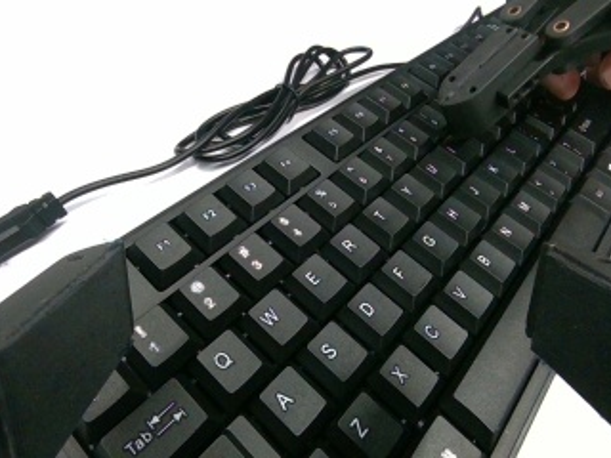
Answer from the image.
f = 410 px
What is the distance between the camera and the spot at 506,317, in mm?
The camera is 135 mm from the spot at 506,317.
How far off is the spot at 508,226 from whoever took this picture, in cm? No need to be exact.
It's about 16 cm away.
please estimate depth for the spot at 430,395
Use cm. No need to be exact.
12 cm or so.
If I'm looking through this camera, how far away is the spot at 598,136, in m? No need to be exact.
It's roughly 0.21 m from the lens.
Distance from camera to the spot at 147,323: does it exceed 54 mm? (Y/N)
Y.
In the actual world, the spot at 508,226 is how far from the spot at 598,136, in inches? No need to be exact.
Roughly 4 in.
